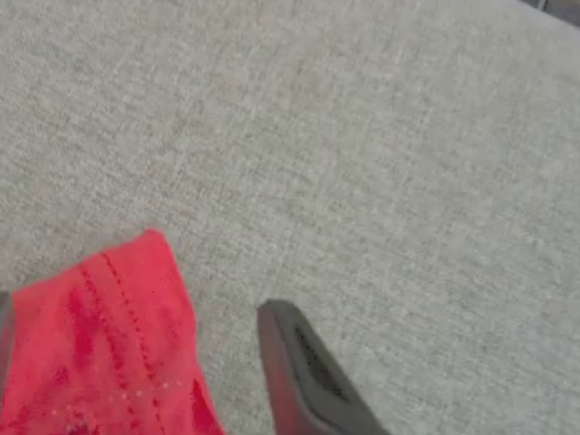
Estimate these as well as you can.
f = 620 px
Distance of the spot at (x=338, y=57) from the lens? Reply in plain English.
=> The spot at (x=338, y=57) appears at a camera distance of 18.1 cm.
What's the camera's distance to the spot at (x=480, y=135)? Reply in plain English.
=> The spot at (x=480, y=135) has a depth from the camera of 18.4 cm.
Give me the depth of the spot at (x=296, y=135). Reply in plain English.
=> The camera is separated from the spot at (x=296, y=135) by 16.5 cm.
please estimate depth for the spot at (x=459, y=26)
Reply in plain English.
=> The image puts the spot at (x=459, y=26) at a depth of 20.2 cm.
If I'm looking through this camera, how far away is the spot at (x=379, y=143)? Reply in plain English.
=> From where the picture was taken, the spot at (x=379, y=143) is about 17.2 cm away.
